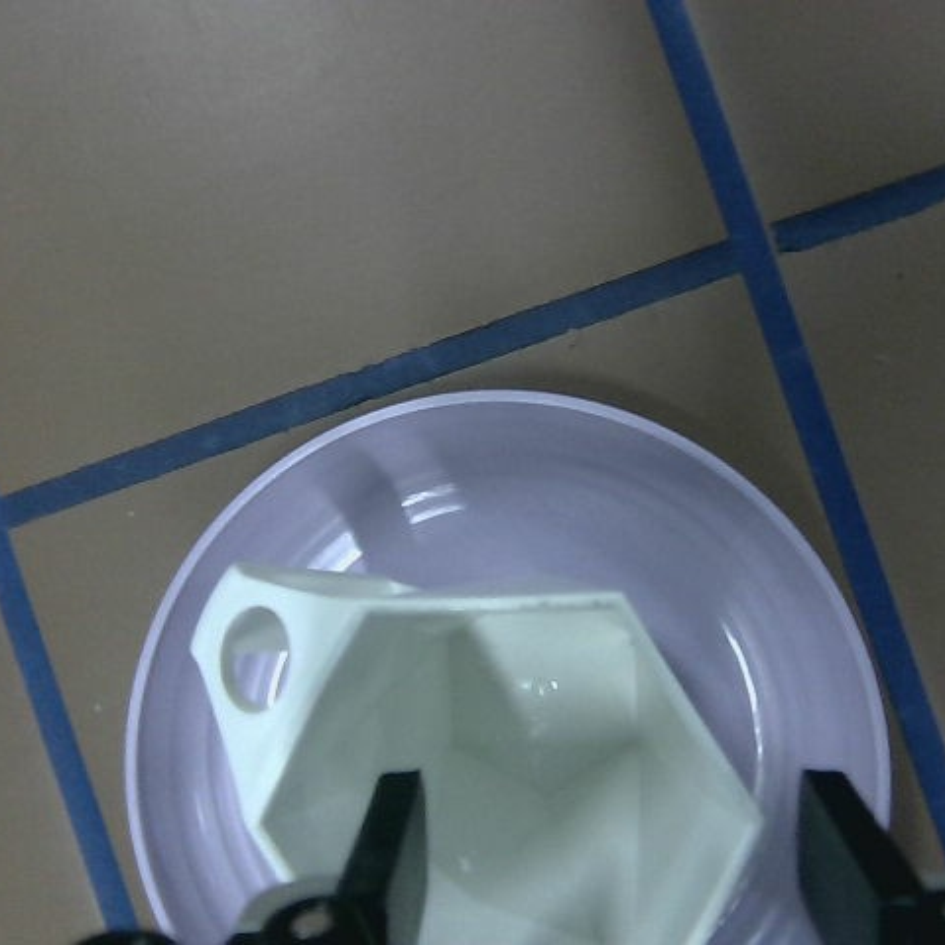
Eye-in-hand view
[request] At what distance from the camera does the cup at (503,770) appear?
[reply] Its depth is about 232mm.
[request] sideways move needed to align with the cup at (503,770)?
[reply] 24mm left or so.
